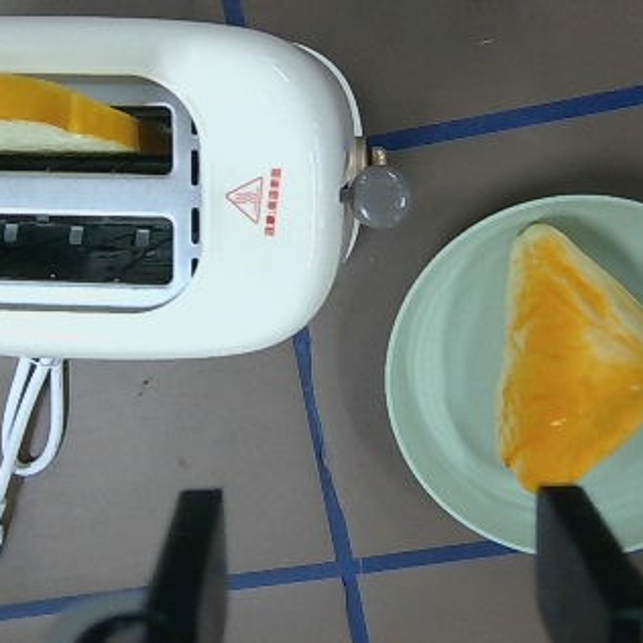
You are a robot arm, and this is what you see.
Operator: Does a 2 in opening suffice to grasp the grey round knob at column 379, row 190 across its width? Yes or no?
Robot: Yes.
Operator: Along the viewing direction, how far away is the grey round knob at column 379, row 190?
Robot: About 14.3 in.
